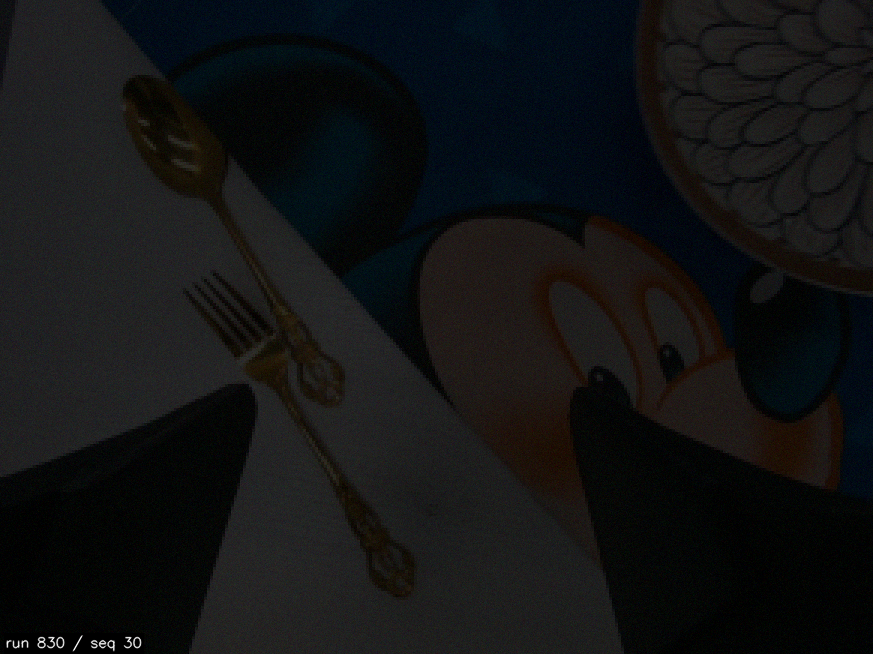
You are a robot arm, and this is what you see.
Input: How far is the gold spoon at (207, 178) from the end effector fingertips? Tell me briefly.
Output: My estimate: 212mm.
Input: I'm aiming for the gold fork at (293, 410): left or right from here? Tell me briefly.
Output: Left, that's it.
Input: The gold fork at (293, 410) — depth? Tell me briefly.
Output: About 294mm from the camera.
